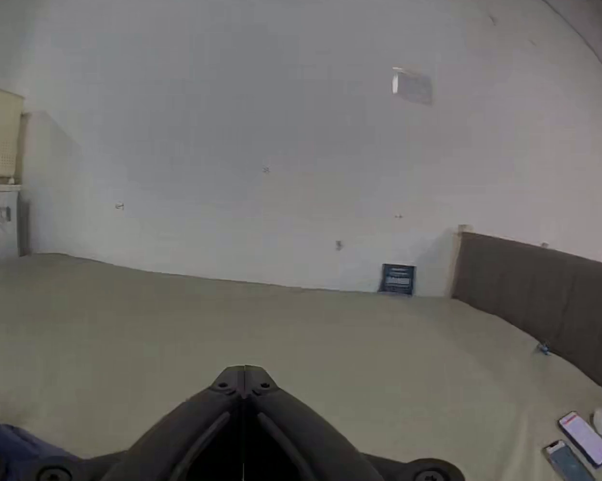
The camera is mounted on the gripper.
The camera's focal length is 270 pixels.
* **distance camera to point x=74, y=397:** 0.265 m
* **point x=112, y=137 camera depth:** 0.969 m
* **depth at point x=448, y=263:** 1.245 m
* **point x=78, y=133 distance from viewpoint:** 0.936 m
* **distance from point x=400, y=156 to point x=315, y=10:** 0.801 m
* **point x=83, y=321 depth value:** 0.483 m
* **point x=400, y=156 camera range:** 1.150 m
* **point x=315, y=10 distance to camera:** 1.012 m
